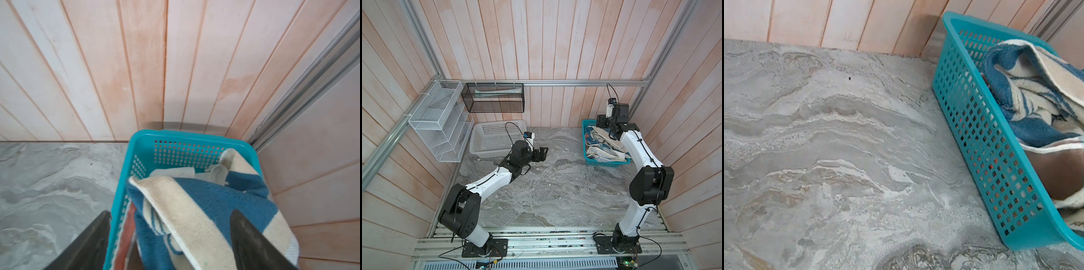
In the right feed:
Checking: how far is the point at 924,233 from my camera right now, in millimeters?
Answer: Roughly 363 mm.
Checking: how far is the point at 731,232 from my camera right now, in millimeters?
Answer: Roughly 270 mm.
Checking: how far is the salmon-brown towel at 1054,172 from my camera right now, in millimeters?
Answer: Roughly 376 mm.
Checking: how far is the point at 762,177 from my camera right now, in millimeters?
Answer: Roughly 312 mm.
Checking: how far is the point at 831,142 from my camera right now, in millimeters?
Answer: Roughly 378 mm.
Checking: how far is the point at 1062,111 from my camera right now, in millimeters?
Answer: Roughly 446 mm.
